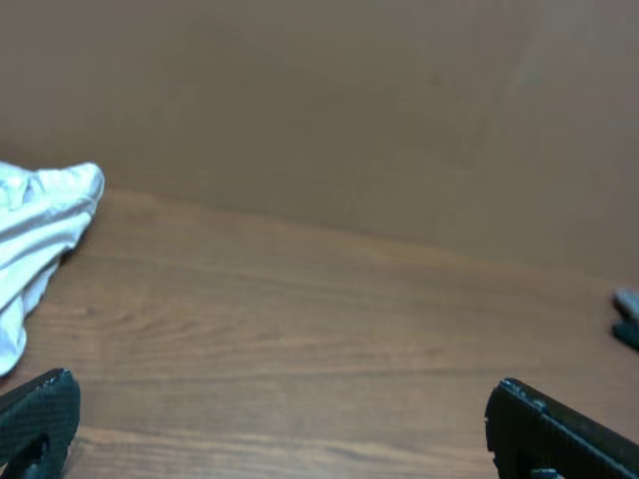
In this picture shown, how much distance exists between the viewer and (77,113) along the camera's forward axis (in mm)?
523

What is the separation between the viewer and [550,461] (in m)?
0.079

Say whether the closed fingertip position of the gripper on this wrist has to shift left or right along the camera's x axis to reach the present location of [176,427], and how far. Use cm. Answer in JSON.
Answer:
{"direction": "left", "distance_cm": 10.0}

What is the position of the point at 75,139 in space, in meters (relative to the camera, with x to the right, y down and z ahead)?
(-0.320, -0.132, 0.540)

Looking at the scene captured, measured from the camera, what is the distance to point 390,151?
2.047ft

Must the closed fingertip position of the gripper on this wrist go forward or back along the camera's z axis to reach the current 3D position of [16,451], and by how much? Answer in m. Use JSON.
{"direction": "back", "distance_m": 0.024}

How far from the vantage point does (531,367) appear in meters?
0.516

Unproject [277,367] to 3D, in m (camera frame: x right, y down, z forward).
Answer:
(-0.040, 0.119, 0.398)

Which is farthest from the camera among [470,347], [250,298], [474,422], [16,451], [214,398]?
[470,347]

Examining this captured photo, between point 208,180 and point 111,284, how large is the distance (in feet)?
0.748

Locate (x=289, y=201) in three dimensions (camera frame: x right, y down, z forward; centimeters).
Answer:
(-4.6, -5.6, 64.4)

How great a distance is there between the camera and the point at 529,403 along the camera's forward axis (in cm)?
8.4

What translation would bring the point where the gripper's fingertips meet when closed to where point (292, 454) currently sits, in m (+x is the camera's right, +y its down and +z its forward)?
(-0.013, 0.130, 0.233)

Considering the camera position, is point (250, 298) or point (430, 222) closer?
point (250, 298)

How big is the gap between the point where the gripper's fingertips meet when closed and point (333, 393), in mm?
318

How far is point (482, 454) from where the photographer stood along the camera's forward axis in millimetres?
386

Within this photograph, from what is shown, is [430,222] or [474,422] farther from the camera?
[430,222]

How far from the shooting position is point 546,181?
69.9cm

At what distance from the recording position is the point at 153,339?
1.250 ft

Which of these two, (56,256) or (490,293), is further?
(490,293)

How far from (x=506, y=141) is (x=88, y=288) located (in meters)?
0.583

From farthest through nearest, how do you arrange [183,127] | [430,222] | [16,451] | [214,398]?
1. [430,222]
2. [183,127]
3. [214,398]
4. [16,451]

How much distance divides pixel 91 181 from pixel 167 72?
6.54 inches

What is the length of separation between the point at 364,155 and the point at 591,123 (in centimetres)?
33.5

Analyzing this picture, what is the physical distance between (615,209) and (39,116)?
2.897 ft

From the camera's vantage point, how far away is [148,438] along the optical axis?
11.93 inches

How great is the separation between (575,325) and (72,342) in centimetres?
63.8
